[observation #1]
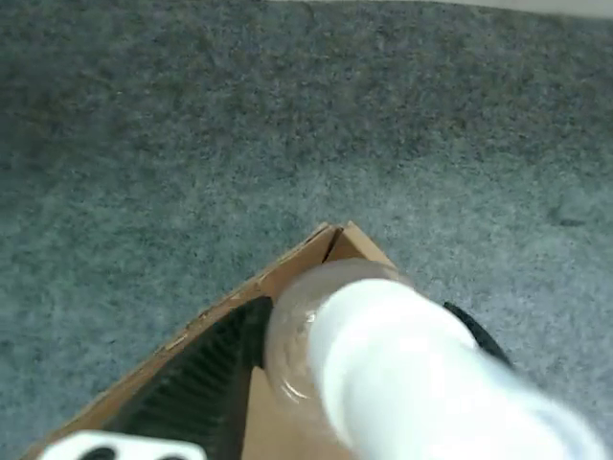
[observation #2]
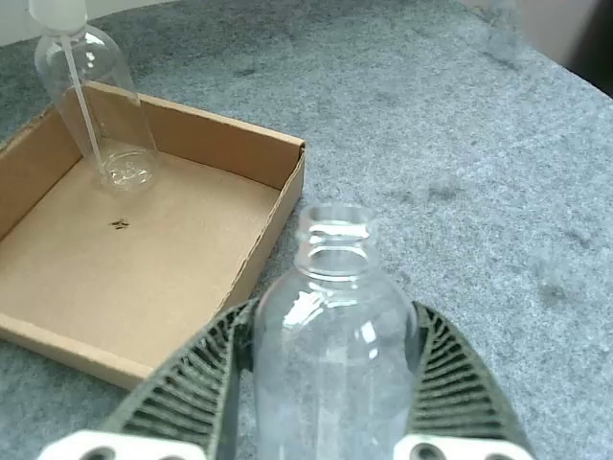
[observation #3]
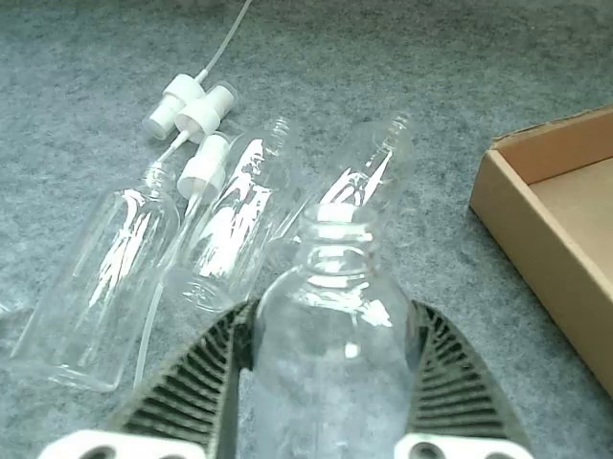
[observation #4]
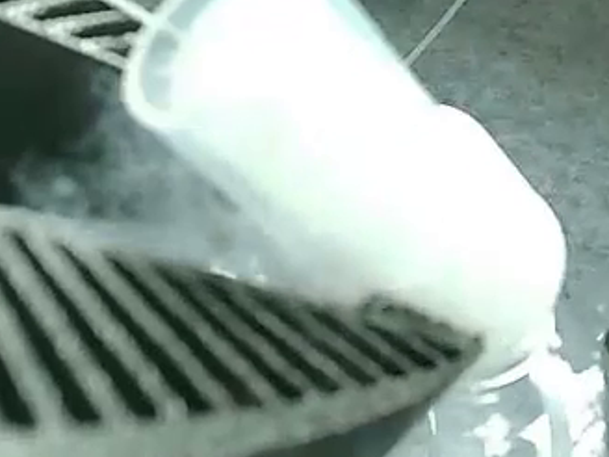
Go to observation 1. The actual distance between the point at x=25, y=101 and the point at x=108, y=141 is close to 4.4cm.
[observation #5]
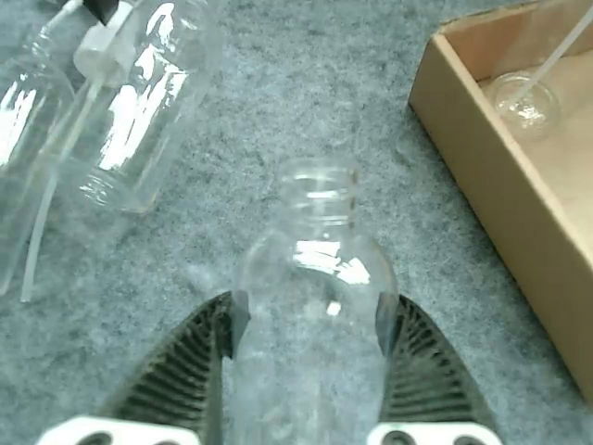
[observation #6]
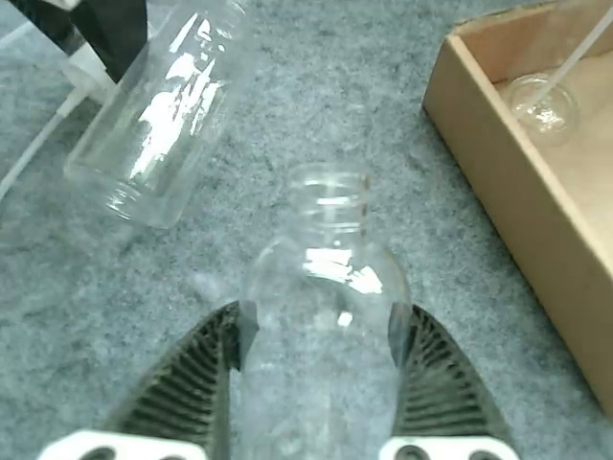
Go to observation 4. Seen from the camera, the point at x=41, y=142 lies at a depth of 8.1cm.
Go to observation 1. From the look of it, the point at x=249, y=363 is 10.4cm from the camera.
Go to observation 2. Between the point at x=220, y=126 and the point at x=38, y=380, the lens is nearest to the point at x=38, y=380.
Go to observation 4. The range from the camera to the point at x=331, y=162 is 6.4cm.
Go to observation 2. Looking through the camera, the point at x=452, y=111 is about 34.2cm away.
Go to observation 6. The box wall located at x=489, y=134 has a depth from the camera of 16.4cm.
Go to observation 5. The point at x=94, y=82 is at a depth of 20.1cm.
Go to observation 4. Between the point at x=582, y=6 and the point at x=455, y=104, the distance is 11.1cm.
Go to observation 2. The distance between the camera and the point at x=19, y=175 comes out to 25.2cm.
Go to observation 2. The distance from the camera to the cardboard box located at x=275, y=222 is 23.8cm.
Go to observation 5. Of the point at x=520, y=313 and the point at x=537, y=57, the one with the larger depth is the point at x=537, y=57.
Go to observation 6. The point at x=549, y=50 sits 20.5cm from the camera.
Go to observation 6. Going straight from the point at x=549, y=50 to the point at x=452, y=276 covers 12.1cm.
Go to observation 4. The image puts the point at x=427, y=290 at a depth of 7.2cm.
